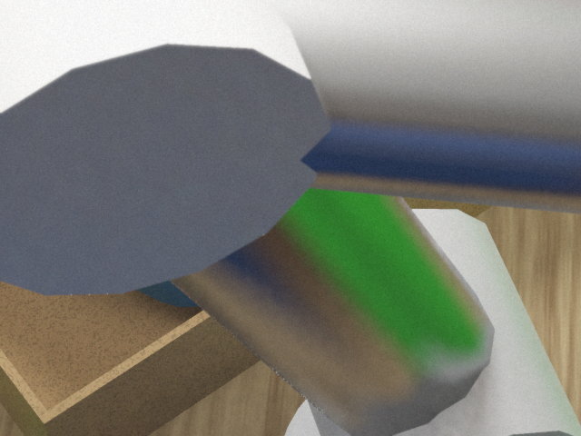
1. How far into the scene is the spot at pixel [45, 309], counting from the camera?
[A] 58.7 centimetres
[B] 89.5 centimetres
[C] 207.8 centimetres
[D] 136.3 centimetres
[B] 89.5 centimetres
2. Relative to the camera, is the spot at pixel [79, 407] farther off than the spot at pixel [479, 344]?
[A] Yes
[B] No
[A] Yes
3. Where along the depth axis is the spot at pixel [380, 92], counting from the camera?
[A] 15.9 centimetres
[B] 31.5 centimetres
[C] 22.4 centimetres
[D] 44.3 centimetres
[D] 44.3 centimetres
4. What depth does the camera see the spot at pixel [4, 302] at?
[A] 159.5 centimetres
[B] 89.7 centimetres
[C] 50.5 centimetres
[B] 89.7 centimetres
